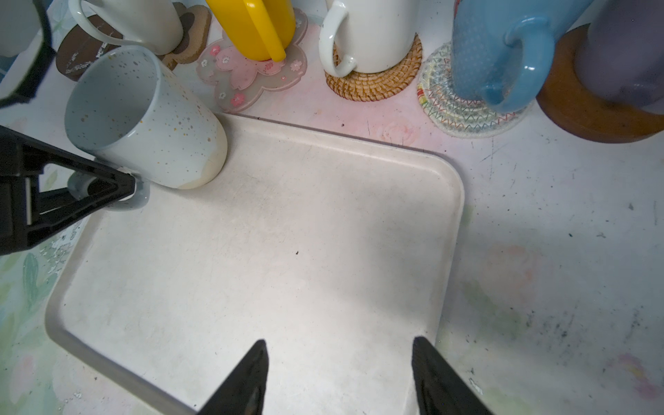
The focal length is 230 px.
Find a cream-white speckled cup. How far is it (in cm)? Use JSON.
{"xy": [144, 118], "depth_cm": 17.8}
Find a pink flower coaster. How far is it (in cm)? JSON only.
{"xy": [245, 72], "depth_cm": 29.7}
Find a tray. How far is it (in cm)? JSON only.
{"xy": [288, 251], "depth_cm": 22.5}
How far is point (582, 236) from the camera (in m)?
0.184
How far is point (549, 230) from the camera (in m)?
0.189
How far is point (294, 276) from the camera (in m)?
0.218
